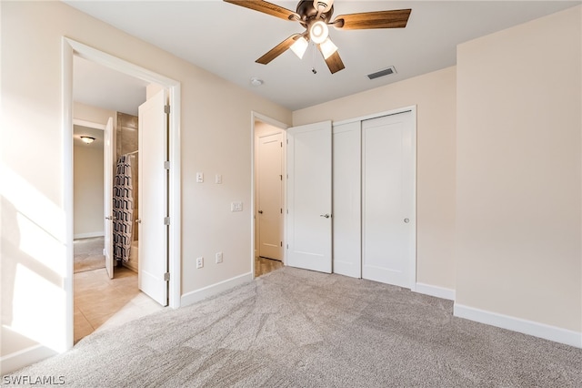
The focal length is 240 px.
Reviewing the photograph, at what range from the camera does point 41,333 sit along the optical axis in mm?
1759

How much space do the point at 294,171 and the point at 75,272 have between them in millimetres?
3783

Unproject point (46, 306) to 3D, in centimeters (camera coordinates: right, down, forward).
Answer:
(-184, 85, 179)

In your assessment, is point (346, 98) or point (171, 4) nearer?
point (171, 4)

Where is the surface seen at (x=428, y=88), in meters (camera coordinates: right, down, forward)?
(1.70, -1.29, 2.92)

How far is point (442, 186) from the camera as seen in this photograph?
2.82 meters

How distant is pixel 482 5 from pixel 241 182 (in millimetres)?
2947

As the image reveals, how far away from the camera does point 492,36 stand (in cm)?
224

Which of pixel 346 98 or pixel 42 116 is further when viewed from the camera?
pixel 346 98

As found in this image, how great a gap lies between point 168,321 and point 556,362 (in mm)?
3168

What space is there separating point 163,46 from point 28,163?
5.19 ft

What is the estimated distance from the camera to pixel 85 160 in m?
6.79

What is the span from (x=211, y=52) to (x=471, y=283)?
11.6ft

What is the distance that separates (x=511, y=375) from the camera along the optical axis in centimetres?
161

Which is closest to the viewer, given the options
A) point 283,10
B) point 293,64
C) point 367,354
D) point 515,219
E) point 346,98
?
point 283,10

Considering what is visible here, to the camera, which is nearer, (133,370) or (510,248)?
(133,370)

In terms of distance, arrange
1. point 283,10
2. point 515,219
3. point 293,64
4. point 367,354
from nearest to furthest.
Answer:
1. point 283,10
2. point 367,354
3. point 515,219
4. point 293,64

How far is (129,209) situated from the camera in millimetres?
3740

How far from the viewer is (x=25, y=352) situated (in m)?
1.69

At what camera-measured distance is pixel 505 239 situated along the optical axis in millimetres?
2182

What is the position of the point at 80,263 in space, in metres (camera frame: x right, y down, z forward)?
(-3.69, 1.22, 4.16)

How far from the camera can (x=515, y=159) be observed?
213cm

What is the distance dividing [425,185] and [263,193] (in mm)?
2759
